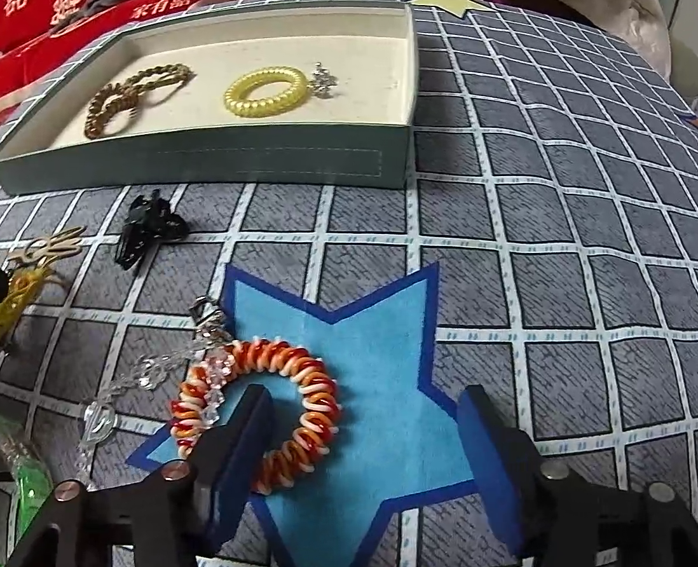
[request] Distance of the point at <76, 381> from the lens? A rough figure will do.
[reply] 0.13 m
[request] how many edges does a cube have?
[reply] 12 edges
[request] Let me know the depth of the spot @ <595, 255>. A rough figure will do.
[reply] 0.16 m
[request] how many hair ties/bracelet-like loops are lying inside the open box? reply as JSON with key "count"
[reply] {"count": 2}
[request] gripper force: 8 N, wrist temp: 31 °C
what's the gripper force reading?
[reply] 8 N
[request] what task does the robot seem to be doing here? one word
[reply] Tidying
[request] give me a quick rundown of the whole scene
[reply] A two-fingered gripper with blue pads is over a gray checked cloth with a blue star on it, next to a red, orange and white coiled loop and a clear beaded strand. A black claw clip and some other small items lie to the left. Behind them is an open box with a dark outside and a cream inside, and there is red material with writing at the top left.
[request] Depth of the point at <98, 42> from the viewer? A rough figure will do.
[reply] 0.39 m
